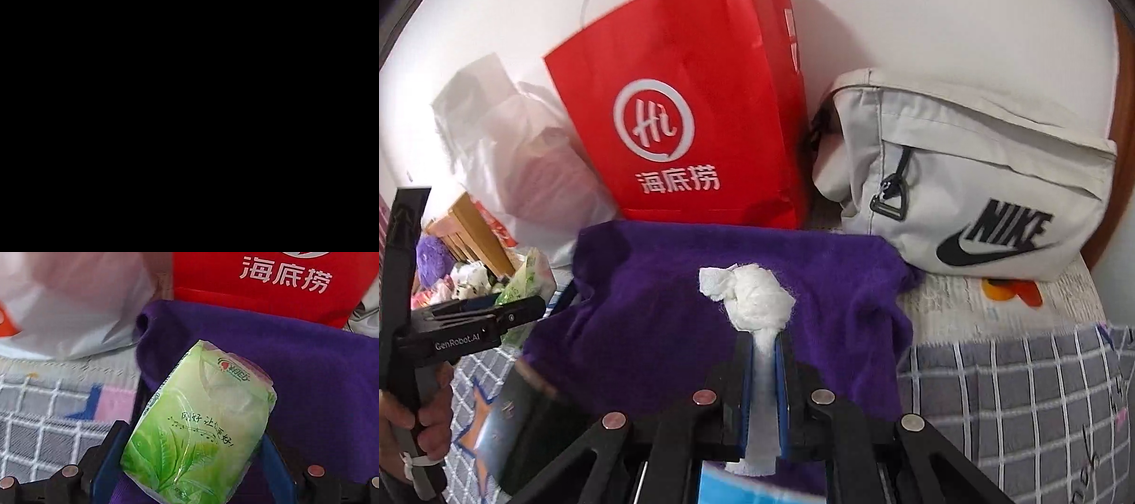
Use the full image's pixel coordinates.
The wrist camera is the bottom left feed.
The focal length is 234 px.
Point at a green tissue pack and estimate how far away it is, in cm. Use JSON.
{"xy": [198, 428], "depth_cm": 10.0}
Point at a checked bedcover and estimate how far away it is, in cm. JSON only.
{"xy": [18, 428], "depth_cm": 18.6}
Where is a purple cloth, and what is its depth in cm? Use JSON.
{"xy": [291, 375], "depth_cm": 24.3}
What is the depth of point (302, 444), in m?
0.200
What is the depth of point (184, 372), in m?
0.112
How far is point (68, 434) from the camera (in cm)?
19.2
